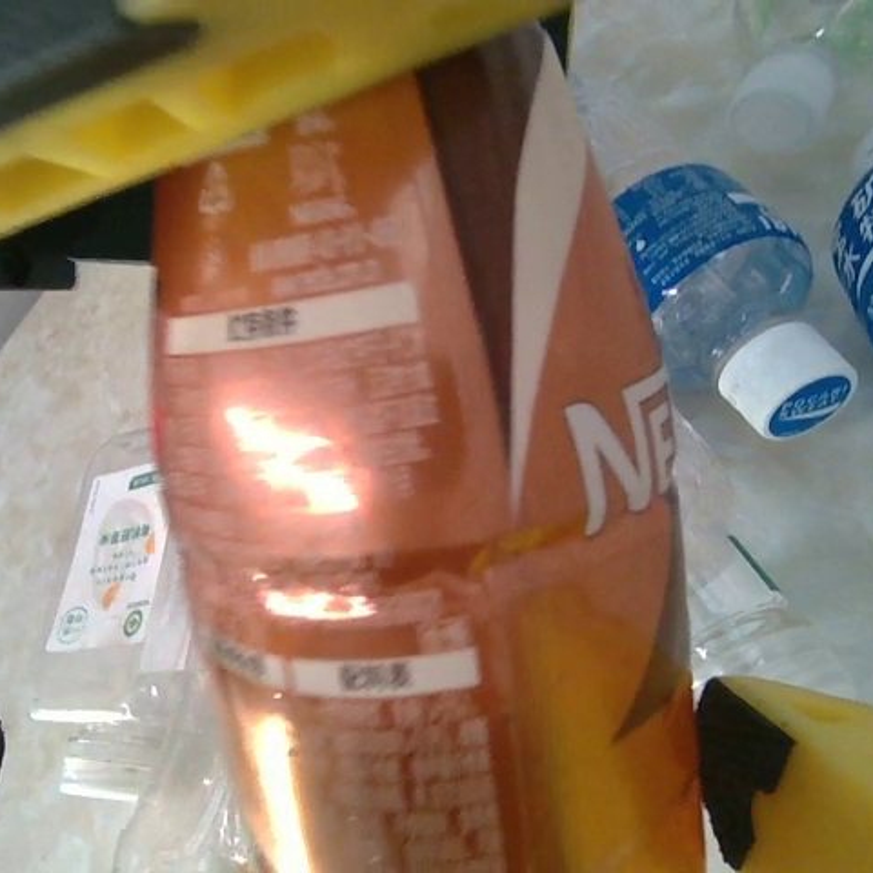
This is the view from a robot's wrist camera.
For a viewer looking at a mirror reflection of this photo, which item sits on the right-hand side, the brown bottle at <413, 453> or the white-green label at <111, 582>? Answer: The white-green label
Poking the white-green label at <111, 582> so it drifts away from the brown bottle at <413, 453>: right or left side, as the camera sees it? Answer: Right
